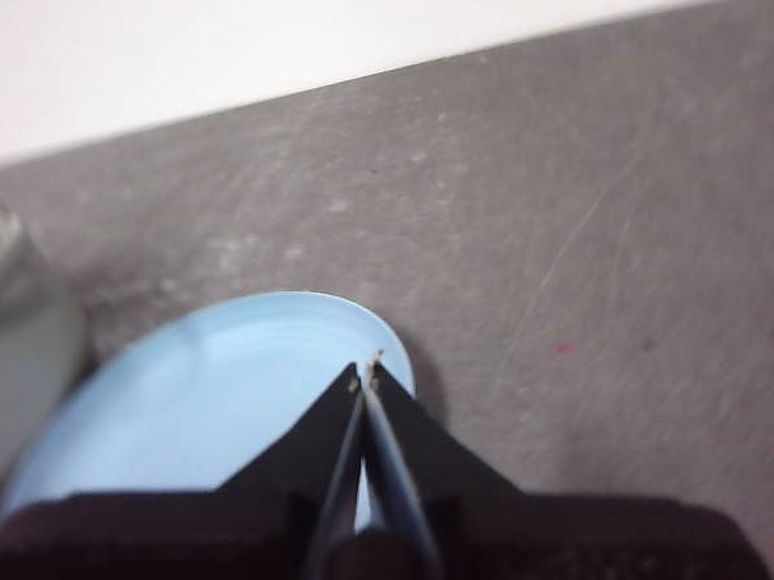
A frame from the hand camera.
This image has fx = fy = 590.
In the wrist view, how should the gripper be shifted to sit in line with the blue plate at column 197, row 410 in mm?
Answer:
Left by 91 millimetres and down by 120 millimetres.
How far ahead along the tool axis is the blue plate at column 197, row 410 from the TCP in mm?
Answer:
159 millimetres.
